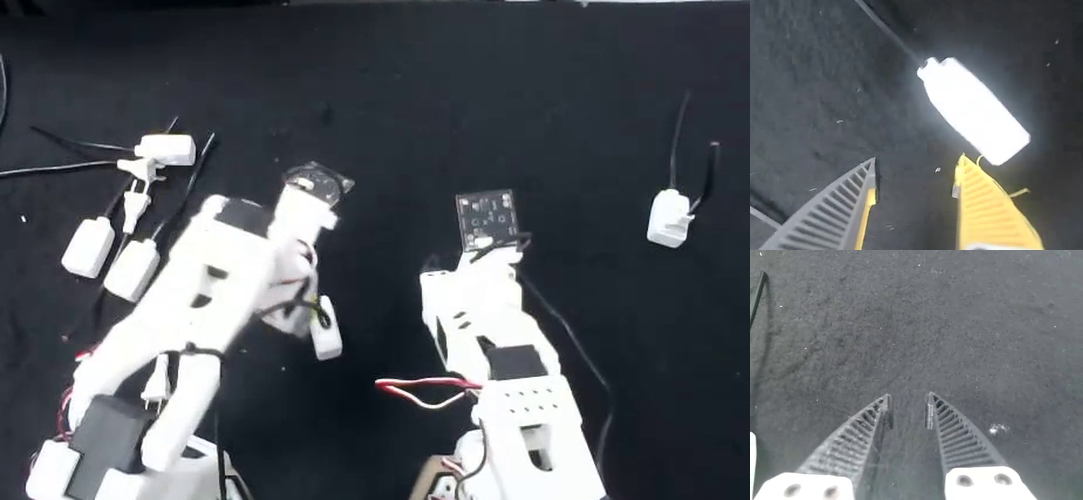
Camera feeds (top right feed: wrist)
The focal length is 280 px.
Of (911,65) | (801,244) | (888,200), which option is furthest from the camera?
(888,200)

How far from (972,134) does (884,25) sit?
74 millimetres

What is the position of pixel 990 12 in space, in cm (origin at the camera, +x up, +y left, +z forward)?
(5.3, -3.4, 13.4)

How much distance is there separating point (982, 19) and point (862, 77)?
6.4 centimetres

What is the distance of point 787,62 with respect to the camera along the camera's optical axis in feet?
0.453

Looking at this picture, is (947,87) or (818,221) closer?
(818,221)

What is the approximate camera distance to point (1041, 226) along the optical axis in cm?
19.3

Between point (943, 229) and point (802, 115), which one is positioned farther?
point (943, 229)

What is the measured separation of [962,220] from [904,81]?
7.9 centimetres

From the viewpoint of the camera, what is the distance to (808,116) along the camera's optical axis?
0.151m

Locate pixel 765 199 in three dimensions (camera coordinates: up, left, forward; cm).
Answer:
(-4.6, 9.4, 17.2)

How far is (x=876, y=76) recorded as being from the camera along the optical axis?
144 mm

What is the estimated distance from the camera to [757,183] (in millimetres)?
167

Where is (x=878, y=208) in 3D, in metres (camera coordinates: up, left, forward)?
(-0.054, 0.024, 0.181)

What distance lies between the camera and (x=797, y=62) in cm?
13.8

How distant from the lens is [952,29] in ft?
0.447

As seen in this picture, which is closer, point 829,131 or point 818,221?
point 818,221

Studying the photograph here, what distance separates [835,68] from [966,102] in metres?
0.070

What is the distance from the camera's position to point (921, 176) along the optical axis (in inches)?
6.81

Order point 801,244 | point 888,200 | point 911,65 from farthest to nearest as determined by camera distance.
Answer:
1. point 888,200
2. point 911,65
3. point 801,244

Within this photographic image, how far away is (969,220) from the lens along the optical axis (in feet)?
0.301

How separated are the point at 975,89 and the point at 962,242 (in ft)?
0.279
